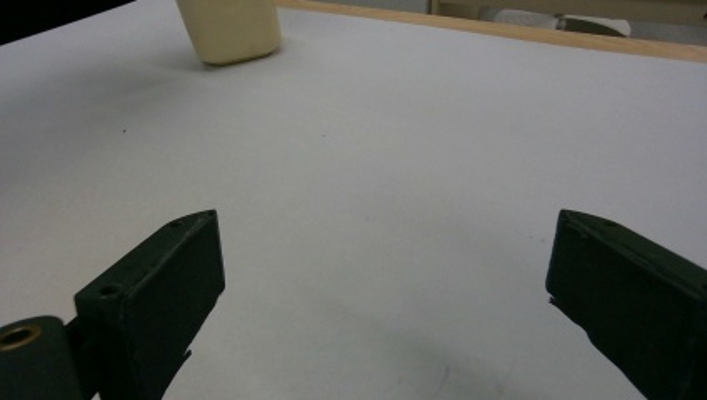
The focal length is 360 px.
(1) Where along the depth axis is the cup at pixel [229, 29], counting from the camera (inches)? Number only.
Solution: 12.5
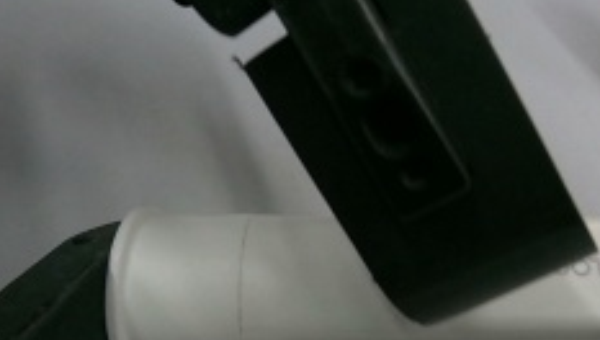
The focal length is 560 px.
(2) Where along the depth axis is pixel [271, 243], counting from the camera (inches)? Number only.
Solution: 2.9
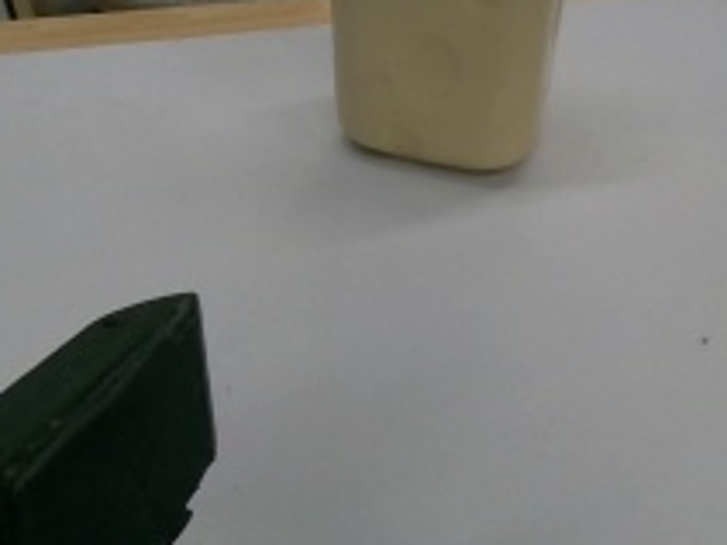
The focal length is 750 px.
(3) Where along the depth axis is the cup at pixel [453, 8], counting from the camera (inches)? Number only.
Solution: 10.1
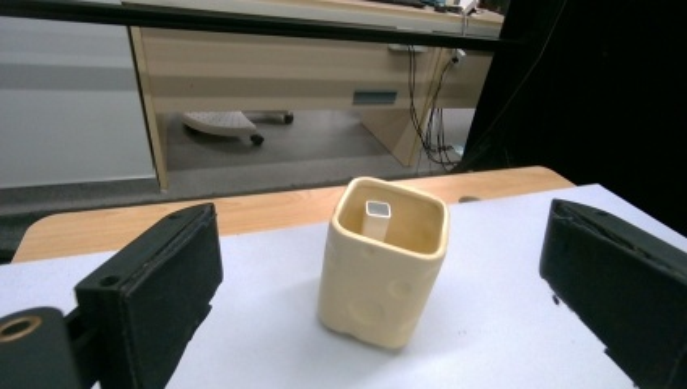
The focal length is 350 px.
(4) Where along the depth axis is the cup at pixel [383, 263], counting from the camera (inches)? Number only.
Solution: 9.2
